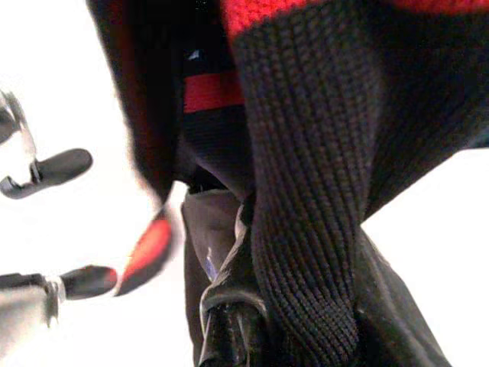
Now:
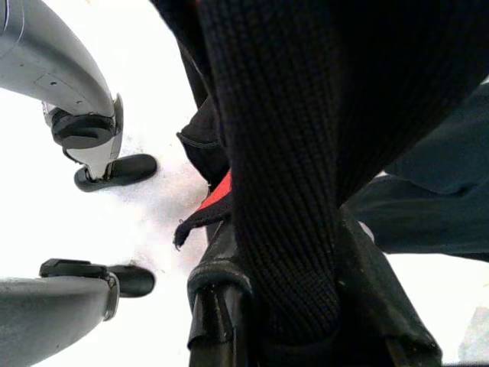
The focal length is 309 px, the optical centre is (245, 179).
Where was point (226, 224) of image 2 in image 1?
on the gripper
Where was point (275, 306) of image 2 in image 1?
on the gripper
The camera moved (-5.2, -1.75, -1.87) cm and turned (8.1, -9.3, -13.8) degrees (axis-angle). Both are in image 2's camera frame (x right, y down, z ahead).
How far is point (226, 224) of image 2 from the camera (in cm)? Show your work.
Same point in image 1: it moves with the camera, so can't triangulate
Estimated depth ≈ 7.3 cm
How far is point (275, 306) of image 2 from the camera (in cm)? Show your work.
Same point in image 1: it moves with the camera, so can't triangulate
Estimated depth ≈ 5.6 cm
